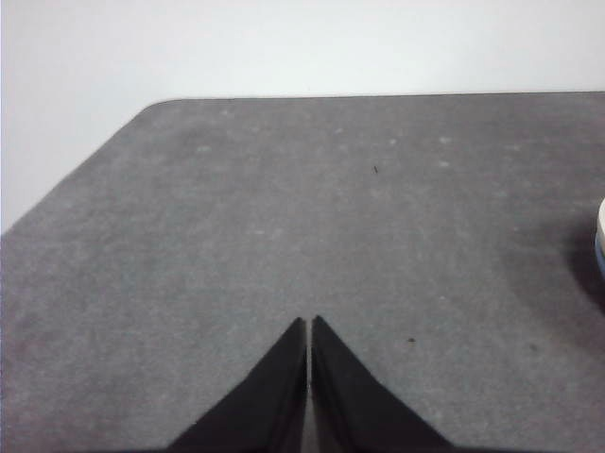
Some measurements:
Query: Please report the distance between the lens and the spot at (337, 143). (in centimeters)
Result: Approximately 53.9 centimeters
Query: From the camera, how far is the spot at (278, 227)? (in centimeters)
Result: Approximately 38.2 centimeters
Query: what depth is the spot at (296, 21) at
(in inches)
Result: Approximately 25.2 inches
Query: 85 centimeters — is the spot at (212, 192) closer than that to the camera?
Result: Yes
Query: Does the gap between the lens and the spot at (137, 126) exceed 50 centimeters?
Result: Yes
